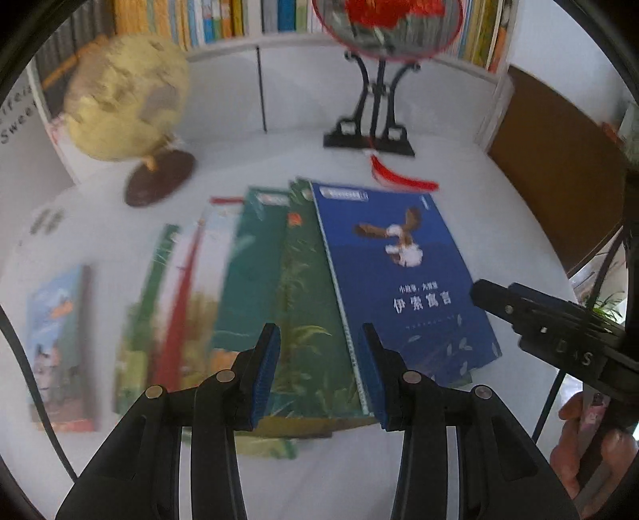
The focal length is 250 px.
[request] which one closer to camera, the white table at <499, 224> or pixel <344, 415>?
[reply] Pixel <344, 415>
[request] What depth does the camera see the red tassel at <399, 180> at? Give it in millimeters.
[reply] Roughly 325 millimeters
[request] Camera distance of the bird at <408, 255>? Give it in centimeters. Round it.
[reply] Roughly 23 centimeters
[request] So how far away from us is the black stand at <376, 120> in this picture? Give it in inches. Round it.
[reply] Roughly 13 inches
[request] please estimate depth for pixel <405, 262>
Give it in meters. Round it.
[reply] Roughly 0.23 meters
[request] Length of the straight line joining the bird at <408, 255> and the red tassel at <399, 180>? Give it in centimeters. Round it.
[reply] Roughly 15 centimeters
